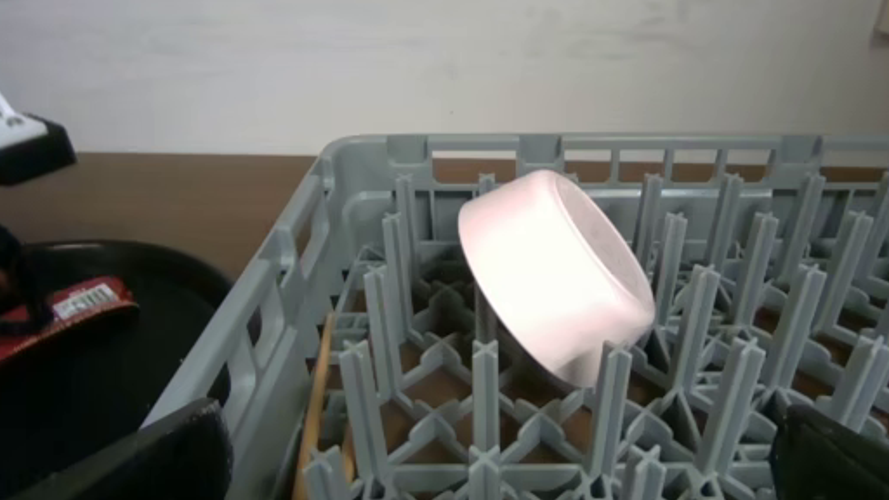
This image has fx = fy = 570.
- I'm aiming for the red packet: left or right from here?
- Left.
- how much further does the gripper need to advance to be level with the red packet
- 26.3cm.
